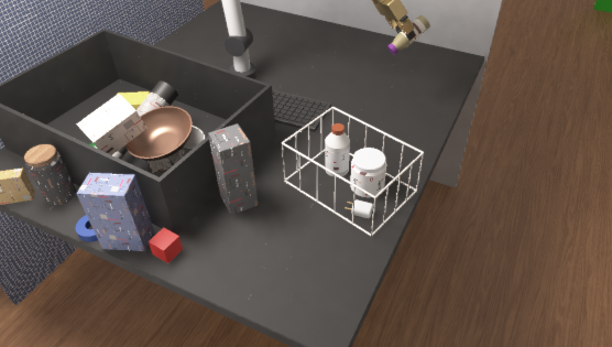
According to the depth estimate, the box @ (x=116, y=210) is 1.0 metres from the camera.
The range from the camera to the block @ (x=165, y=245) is 1.1 metres.
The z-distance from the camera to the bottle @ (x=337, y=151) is 1.2 metres.
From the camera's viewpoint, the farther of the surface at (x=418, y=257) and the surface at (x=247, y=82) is the surface at (x=418, y=257).
